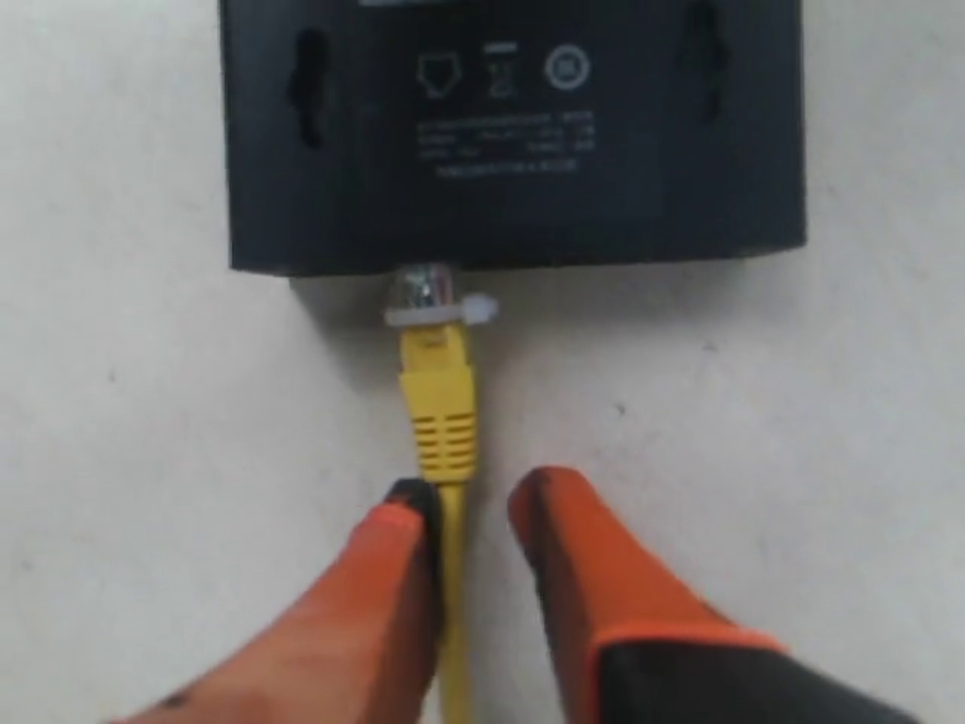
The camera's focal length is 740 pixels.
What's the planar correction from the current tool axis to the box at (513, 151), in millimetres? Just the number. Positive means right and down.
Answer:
3, -60
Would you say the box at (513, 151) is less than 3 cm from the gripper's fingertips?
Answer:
no
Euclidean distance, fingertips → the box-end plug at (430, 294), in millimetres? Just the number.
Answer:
41
